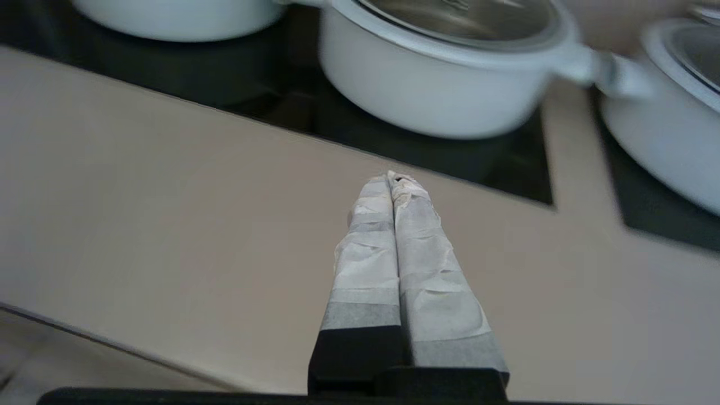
Say the depth of point <479, 282>. Reply in plain English. -> Somewhere near 0.321 meters.
In this picture, how far from the camera is point <673, 82>? Reply in plain English. -> Close to 0.399 meters.
So how far away from us is point <256, 326> in this picture? Reply in plain English. -> It's 0.270 meters away.
Can you tell if point <360, 85> is more than 0.2 meters away from the camera? -> Yes.
Say the depth of point <157, 311>. Reply in plain English. -> Maybe 0.268 meters.
Point <571, 46> — depth? Reply in plain English. -> Depth: 0.417 meters.
So how far away from us is point <304, 115> in this picture? Reply in plain English. -> 0.433 meters or so.
